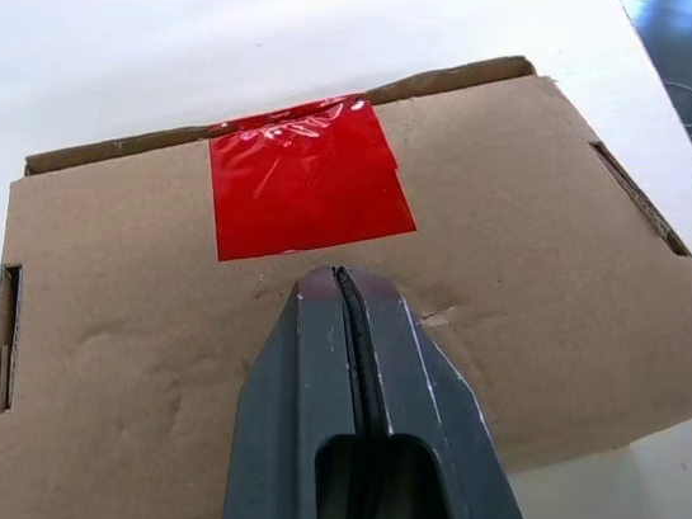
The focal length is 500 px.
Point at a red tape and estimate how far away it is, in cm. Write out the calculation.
Location: (302, 174)
Endpoints: (214, 193), (395, 161)
Size in the image = sqrt((395 - 214)**2 + (193 - 161)**2) = 184 px
Actual size ~ 4.4 cm
Distance from the camera = focal length * actual size / size in the image = 500 * 4.4 / 184 = 12.0 cm
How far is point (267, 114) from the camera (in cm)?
13.1
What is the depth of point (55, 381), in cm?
9.9
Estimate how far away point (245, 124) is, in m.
0.130
